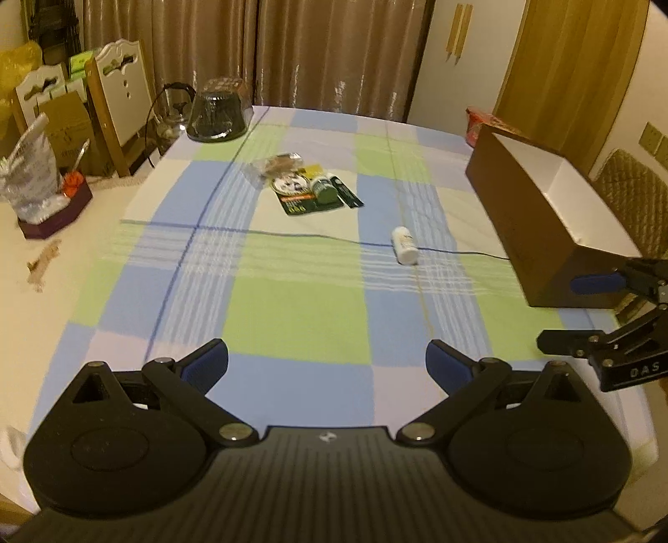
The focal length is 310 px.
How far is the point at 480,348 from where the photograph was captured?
0.988ft

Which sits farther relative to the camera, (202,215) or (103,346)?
(202,215)

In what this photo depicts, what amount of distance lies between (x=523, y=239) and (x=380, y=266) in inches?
8.45

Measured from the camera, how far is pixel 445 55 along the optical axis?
3.114ft

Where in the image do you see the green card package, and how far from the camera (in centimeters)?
(307, 196), 44.1 centimeters

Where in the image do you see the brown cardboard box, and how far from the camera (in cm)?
(539, 217), 33.8 cm

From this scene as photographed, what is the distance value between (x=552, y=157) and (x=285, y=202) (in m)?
0.56

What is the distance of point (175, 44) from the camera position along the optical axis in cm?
110.4

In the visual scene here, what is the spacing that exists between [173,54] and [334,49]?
805 mm

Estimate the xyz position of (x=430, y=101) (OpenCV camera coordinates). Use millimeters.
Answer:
(434, -705, 1143)

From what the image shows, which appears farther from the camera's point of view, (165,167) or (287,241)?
(165,167)

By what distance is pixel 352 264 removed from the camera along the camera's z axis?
36.5 centimetres

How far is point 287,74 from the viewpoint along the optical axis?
1322 mm

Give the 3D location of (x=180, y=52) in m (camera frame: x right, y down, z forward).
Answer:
(-0.728, -1.060, 1.139)

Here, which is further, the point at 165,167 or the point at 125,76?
the point at 125,76

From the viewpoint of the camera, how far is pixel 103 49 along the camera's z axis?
644 mm

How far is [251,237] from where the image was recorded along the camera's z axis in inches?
14.73

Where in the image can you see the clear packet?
(276, 165)

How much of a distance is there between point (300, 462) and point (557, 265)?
14.76 inches

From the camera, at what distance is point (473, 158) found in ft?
1.73
